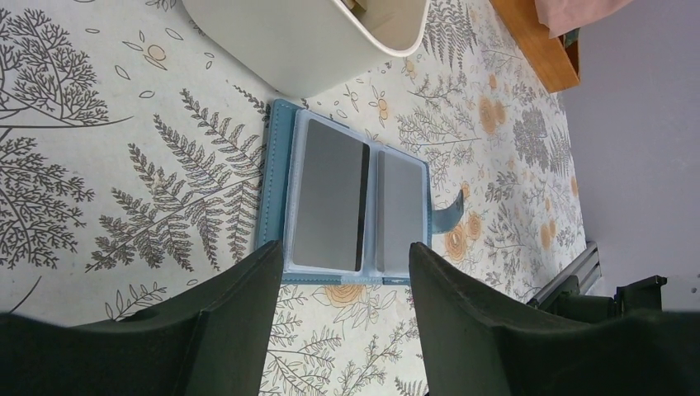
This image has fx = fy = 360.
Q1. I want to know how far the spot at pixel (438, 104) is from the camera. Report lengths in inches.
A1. about 13 inches

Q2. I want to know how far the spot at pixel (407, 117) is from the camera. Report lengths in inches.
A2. about 12 inches

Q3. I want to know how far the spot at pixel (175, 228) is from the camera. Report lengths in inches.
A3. about 6 inches

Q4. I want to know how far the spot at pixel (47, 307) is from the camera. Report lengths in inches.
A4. about 5 inches

